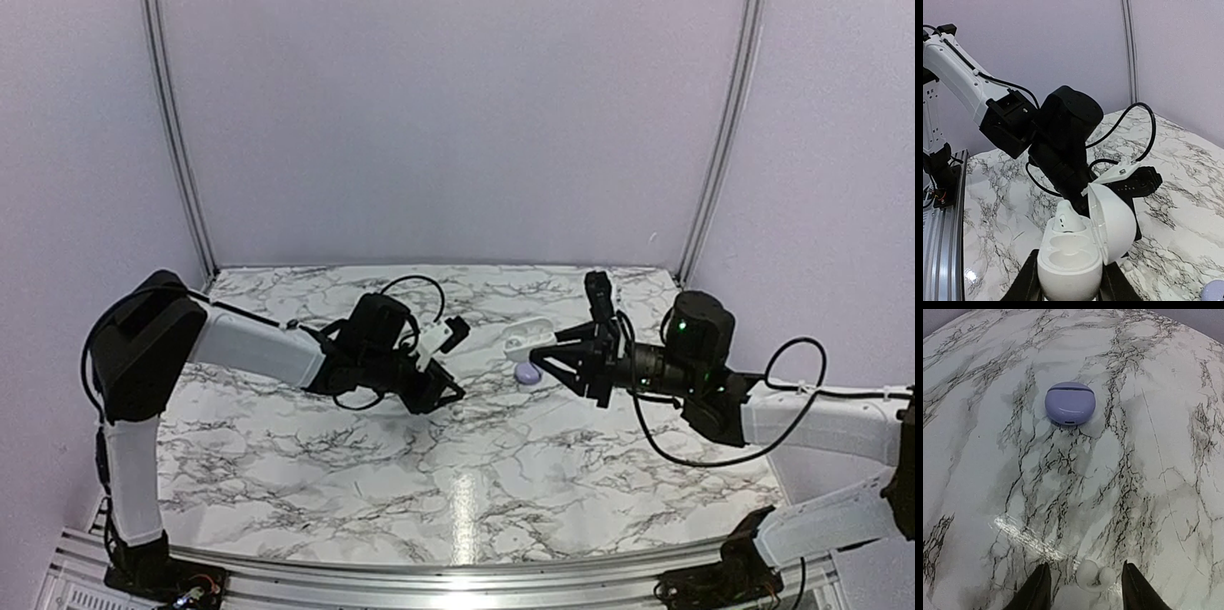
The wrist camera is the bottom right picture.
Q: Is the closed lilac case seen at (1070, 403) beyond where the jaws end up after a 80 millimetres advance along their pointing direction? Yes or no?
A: yes
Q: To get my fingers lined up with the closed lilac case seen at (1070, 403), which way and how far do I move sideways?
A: 1.4 centimetres to the left.
